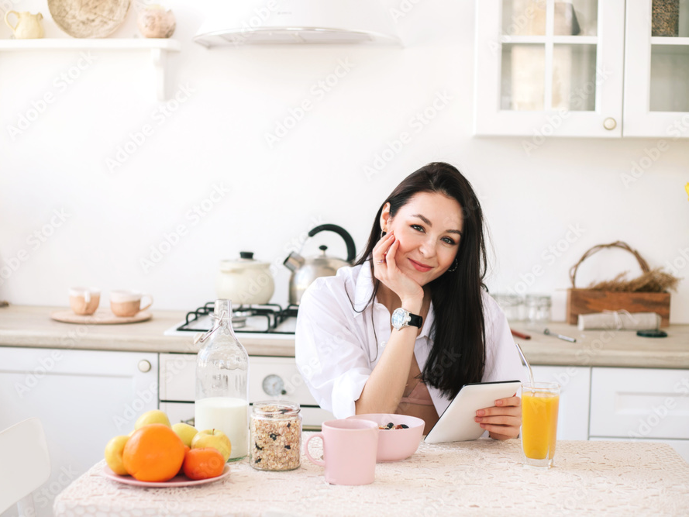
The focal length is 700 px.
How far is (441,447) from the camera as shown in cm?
127

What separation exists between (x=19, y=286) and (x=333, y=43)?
5.13ft

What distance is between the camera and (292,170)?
8.96ft

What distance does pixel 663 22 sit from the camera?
234 centimetres

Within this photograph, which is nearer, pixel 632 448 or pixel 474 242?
pixel 632 448

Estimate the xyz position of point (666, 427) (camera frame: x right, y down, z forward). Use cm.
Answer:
(99, 52, 214)

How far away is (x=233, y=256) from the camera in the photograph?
9.04 feet

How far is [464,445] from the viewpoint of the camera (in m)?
1.29

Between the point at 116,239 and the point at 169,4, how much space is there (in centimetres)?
94

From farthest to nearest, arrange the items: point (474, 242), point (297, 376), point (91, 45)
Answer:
1. point (91, 45)
2. point (297, 376)
3. point (474, 242)

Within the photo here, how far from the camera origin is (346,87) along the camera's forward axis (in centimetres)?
269

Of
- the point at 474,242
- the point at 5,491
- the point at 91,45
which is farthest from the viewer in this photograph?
the point at 91,45

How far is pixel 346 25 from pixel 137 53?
1026 millimetres

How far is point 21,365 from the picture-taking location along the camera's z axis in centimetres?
225

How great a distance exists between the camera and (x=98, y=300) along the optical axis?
8.04 ft

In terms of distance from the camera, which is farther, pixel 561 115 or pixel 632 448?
pixel 561 115

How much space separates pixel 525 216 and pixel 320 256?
83 centimetres

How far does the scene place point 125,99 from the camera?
108 inches

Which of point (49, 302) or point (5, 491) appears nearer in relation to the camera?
point (5, 491)

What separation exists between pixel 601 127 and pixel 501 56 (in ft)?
1.36

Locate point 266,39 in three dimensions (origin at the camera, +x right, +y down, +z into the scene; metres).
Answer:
(-0.29, -0.81, 2.60)

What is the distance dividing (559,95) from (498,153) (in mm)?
360

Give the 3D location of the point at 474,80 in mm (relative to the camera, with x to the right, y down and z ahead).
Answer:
(466, -638, 2504)
